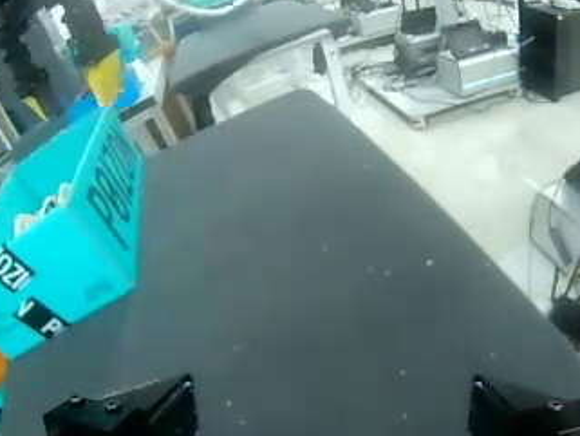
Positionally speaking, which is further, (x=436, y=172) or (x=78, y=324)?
(x=436, y=172)

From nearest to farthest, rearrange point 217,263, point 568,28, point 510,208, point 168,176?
point 217,263, point 168,176, point 510,208, point 568,28

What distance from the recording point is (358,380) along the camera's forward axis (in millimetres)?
298

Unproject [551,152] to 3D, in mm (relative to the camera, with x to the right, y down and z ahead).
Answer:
(1192, -328, 1446)

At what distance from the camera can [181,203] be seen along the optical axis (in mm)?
596

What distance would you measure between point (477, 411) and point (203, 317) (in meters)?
0.36

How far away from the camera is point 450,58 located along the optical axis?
1.75 metres

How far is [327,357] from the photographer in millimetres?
324

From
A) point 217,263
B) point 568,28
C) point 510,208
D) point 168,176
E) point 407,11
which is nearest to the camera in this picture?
point 217,263

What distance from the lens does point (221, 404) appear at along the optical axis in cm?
32.1

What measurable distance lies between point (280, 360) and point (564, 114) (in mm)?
2086

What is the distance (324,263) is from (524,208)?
1219 mm

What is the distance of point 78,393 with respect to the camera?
1.249 ft

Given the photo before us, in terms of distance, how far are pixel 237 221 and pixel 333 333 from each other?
0.23 m

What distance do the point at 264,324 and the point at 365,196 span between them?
20.2cm

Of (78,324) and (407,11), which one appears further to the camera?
(407,11)

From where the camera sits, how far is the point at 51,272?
42.0cm

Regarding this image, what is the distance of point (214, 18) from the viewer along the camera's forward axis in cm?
204.7

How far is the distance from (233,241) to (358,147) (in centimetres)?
22.8

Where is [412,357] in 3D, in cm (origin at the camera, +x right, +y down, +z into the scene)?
(10.3, 11.7, 29.6)

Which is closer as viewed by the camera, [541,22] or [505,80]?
[541,22]

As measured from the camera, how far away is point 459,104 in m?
1.82

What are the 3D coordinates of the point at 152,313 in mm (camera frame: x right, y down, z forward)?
(-170, 114, 438)
